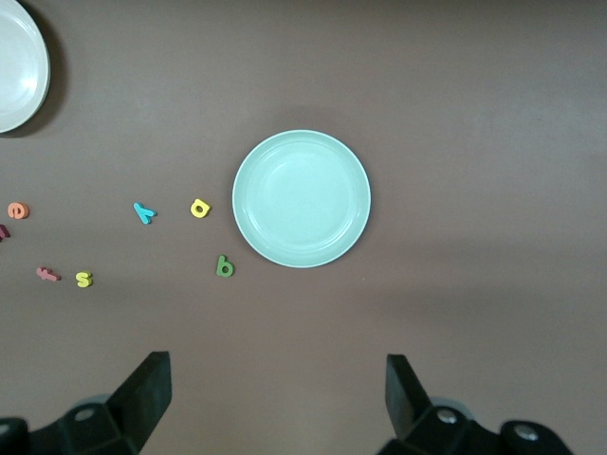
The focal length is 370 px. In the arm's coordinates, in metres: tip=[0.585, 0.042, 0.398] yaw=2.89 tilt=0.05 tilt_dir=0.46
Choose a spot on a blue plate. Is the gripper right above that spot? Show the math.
Blue plate: at (302, 191)
Spot straight below the gripper: (305, 230)
Offset right in the picture: about -0.005 m
Offset up in the picture: about 0.057 m
Picture right, in the arm's axes = (cos(yaw), sin(yaw)) = (cos(2.89), sin(2.89)) = (-0.969, 0.249)
Picture up, in the arm's axes = (-sin(yaw), cos(yaw)) = (-0.249, -0.969)
Move = offset right * picture right + offset up * picture up = -0.005 * (-0.969, 0.249) + 0.057 * (-0.249, -0.969) = (-0.009, -0.056) m
Goal = tip + move = (0.585, 0.042) + (-0.009, -0.056) = (0.576, -0.014) m
Distance to move = sqrt((-0.009)^2 + (-0.056)^2) = 0.057 m
Lined up (within 0.02 m)? 0.057 >= 0.02, so no
